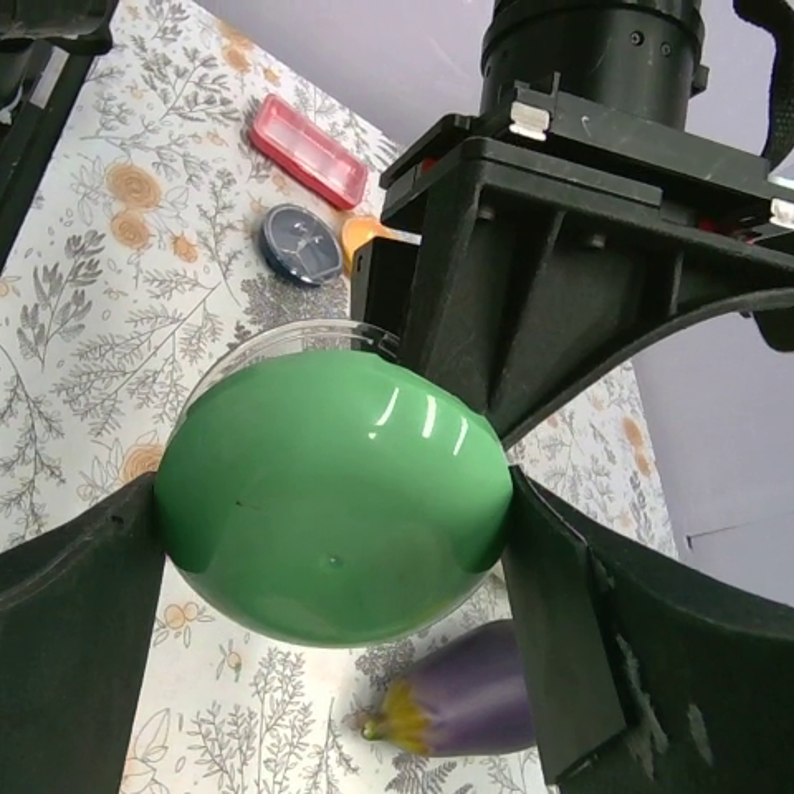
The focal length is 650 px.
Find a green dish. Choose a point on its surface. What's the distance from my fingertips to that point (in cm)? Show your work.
Where the fingertips would meet: at (336, 488), depth: about 14.9 cm
Green dish: at (333, 495), depth: about 11.0 cm
Forward = object depth - fingertip depth = 11.0 - 14.9 = -3.9 cm
Right of the fingertips: about 0.0 cm
Down from the fingertips: about -0.4 cm
Straight-line distance = sqrt(forward^2 + right^2 + down^2) = sqrt((-3.9)^2 + 0.0^2 + (-0.4)^2) = 3.9 cm
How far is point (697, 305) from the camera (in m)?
0.159
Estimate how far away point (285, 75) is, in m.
0.636
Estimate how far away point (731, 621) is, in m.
0.068
